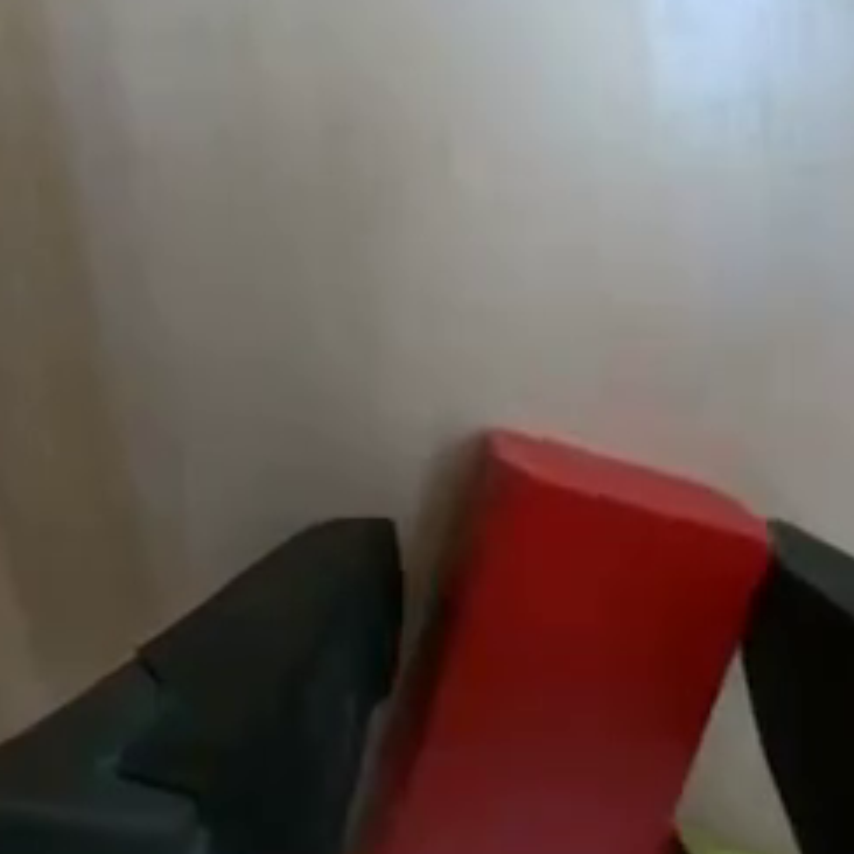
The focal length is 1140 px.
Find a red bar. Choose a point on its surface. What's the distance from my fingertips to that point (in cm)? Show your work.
Where the fingertips would meet: at (562, 559), depth ≈ 10.9 cm
Red bar: at (558, 649), depth ≈ 9.1 cm
Ahead = object depth − fingertip depth = 9.1 − 10.9 = -1.8 cm
Right of the fingertips ≈ -0.2 cm
Down from the fingertips ≈ 0.4 cm
Distance = √(ahead² + right² + down²) = √((-1.8)² + (-0.2)² + 0.4²) = 1.9 cm
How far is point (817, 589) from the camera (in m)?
0.087
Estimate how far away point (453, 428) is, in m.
0.104
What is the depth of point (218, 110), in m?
0.098
